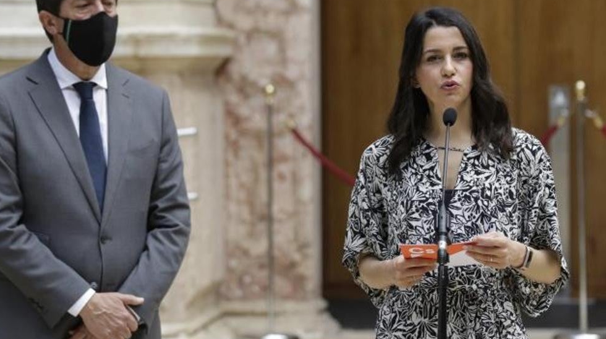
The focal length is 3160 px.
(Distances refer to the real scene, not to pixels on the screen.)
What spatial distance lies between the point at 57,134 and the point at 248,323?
10515 millimetres

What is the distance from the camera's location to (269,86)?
19015mm

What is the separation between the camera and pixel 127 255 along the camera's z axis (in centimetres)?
933

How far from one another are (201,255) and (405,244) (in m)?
10.4

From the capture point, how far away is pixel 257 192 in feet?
64.4

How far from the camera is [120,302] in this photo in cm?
912

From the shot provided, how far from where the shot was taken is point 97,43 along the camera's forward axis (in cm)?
935

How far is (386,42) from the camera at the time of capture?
846 inches

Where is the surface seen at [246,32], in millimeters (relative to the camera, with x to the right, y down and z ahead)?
(-351, -849, 19562)

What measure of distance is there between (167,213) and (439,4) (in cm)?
1209

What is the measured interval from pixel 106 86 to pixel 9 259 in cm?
79

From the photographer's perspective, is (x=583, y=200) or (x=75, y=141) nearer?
(x=75, y=141)

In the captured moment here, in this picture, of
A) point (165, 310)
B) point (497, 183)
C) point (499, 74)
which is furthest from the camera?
point (499, 74)

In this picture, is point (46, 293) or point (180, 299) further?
point (180, 299)

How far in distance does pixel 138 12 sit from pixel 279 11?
1794 millimetres

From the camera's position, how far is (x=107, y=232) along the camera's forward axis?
9234 millimetres

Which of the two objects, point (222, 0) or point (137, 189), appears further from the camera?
point (222, 0)

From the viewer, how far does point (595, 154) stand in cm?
2116

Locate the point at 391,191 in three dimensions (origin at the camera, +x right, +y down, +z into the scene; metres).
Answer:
(0.24, 0.06, 8.63)

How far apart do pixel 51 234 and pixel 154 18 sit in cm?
878

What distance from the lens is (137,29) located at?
1762 cm

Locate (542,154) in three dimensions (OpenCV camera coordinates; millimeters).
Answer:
(653, -41, 8602)

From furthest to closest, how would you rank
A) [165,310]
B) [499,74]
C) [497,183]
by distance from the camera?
[499,74], [165,310], [497,183]
